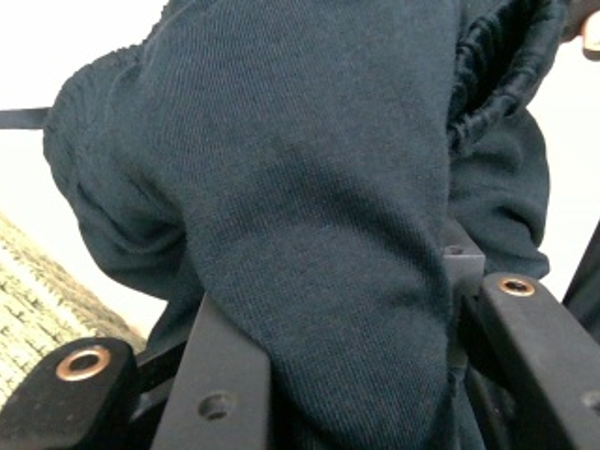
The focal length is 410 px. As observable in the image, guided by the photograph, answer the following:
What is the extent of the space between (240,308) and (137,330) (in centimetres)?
21.4

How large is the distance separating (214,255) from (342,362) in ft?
0.094

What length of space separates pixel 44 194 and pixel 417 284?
301 millimetres

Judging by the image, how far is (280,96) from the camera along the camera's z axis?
0.073 metres

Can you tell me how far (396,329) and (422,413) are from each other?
0.047ft

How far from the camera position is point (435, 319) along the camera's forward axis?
73 millimetres

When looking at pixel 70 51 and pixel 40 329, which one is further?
pixel 70 51

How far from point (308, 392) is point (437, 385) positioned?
0.075 feet

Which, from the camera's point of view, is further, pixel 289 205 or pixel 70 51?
pixel 70 51

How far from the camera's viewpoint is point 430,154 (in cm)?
7.8

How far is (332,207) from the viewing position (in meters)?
0.071

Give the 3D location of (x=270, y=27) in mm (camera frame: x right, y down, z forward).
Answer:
(-5, -36, 75)

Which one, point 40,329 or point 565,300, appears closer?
point 40,329

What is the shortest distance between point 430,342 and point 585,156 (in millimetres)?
352

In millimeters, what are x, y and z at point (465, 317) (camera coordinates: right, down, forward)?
(34, 19, 82)

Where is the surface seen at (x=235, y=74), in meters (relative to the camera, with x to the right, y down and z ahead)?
(-0.012, -0.028, 0.075)

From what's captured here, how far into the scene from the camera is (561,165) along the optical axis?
0.325m

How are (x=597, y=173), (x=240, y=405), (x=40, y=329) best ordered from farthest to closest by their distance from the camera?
(x=597, y=173), (x=40, y=329), (x=240, y=405)

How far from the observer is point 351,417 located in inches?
2.46

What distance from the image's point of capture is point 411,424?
65mm

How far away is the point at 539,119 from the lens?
0.343 m

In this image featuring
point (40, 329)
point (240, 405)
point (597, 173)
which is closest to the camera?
point (240, 405)

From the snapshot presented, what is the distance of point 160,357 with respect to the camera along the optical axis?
0.244 feet
